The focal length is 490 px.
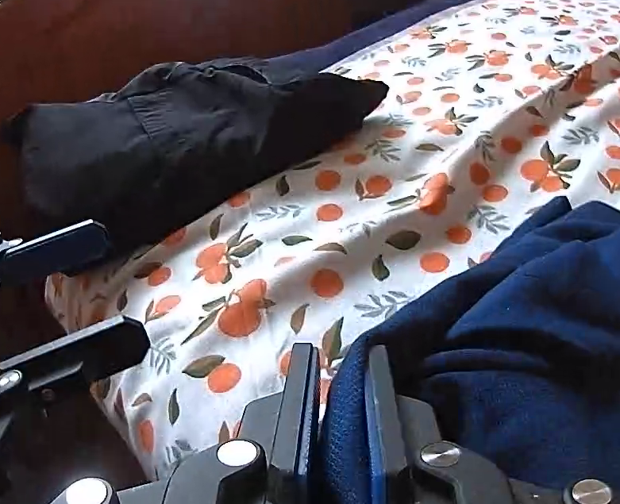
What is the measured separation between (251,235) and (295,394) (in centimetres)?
20.6

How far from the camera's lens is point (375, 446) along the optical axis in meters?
0.088

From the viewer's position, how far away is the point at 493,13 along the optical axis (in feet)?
1.738

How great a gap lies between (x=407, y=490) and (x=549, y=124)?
0.344m

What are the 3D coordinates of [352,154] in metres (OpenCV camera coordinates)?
(0.031, -0.073, 0.362)

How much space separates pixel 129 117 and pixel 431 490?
43.0cm

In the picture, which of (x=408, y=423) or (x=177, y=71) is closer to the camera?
(x=408, y=423)

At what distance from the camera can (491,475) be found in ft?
0.243

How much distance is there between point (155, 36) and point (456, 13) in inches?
28.91

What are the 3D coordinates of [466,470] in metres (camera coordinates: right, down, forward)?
(0.027, 0.038, 0.076)

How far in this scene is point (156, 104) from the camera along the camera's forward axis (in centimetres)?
43.2

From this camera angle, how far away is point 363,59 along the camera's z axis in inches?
19.27

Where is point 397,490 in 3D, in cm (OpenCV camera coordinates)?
(1.4, 4.1, 7.6)

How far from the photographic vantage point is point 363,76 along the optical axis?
1.498 feet

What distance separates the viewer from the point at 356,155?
358 millimetres

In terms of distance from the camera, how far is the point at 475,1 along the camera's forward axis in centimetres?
57.5

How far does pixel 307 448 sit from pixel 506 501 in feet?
0.126

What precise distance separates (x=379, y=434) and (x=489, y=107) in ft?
1.112

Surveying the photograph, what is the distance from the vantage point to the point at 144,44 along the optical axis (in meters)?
1.000

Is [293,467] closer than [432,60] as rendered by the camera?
Yes
